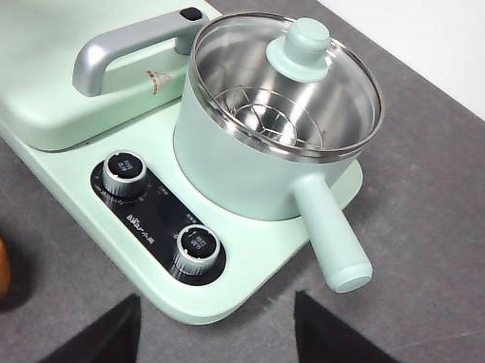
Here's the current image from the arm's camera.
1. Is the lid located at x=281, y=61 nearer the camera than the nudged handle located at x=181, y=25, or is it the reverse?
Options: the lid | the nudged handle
the lid
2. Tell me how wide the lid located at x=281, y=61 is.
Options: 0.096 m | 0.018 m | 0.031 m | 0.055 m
0.096 m
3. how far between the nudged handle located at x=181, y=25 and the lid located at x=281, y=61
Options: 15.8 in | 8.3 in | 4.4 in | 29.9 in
4.4 in
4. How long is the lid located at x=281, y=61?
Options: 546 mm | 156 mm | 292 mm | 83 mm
156 mm
